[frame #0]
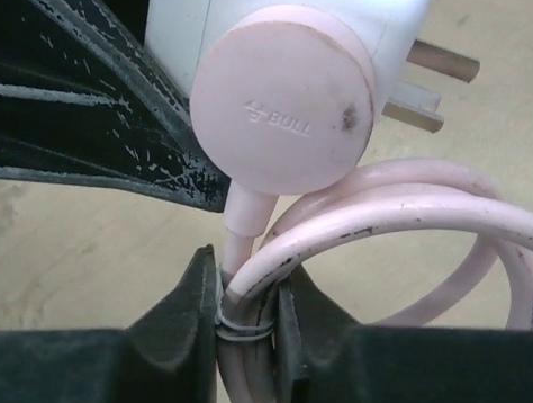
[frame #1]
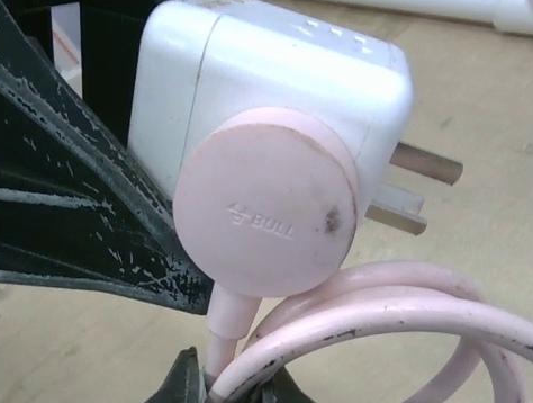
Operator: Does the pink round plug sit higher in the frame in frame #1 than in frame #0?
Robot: no
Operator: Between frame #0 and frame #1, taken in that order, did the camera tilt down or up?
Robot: up
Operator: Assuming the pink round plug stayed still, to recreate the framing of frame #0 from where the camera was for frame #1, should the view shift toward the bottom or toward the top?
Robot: toward the bottom
